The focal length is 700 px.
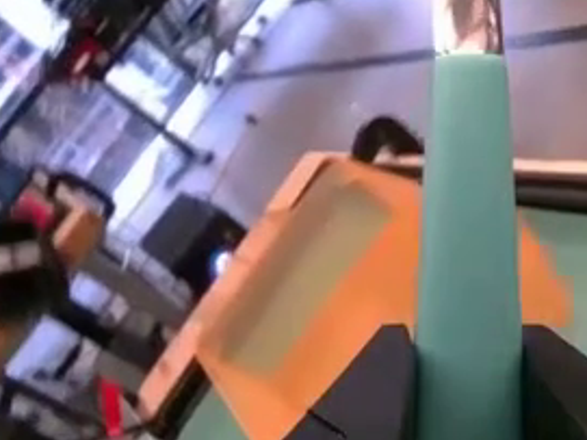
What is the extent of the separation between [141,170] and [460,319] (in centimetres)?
440.3

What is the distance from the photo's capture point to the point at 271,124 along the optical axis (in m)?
3.947

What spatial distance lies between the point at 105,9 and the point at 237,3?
747 millimetres

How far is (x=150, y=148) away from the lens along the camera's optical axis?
4416mm

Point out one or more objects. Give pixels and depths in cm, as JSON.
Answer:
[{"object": "small metal-bowled spoon", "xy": [462, 163], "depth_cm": 10.7}]

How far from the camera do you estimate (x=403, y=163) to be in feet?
1.950

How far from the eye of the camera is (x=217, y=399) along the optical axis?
0.627 m

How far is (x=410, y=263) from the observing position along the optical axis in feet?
1.689

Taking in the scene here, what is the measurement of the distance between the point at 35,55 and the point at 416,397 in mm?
4438

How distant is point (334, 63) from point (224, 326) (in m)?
3.313

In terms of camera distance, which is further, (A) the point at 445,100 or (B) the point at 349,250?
(B) the point at 349,250

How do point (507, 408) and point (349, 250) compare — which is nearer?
point (507, 408)

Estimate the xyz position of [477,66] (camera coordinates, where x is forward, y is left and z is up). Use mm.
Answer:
(113, -30, 25)

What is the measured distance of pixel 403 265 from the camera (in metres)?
0.518

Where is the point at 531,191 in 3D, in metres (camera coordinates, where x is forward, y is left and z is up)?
(0.441, -0.154, 0.019)

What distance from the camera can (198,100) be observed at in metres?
4.452

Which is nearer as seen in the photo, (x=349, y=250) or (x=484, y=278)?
(x=484, y=278)

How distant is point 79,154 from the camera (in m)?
4.303
